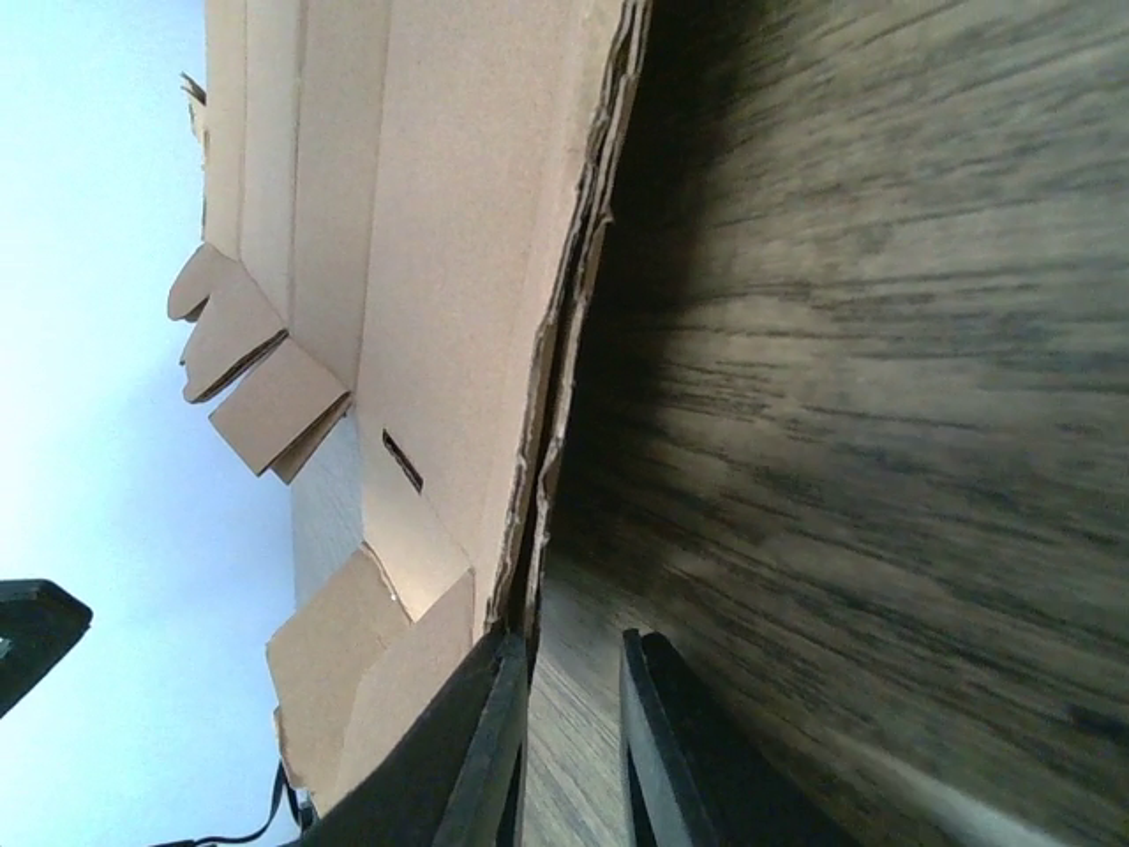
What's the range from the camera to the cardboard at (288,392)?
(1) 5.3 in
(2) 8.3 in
2
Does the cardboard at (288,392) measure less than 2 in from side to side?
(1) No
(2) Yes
2
